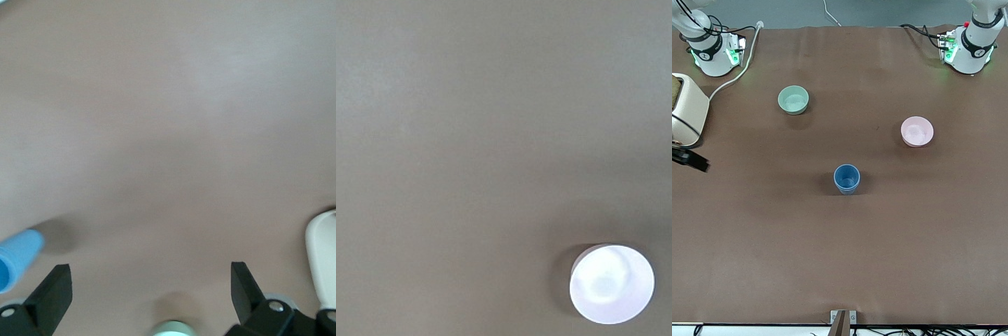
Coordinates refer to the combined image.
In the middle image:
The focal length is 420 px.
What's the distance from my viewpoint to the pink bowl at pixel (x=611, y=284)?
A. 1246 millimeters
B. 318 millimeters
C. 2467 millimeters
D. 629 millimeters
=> D.
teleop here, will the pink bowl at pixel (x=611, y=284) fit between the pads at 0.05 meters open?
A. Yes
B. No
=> B.
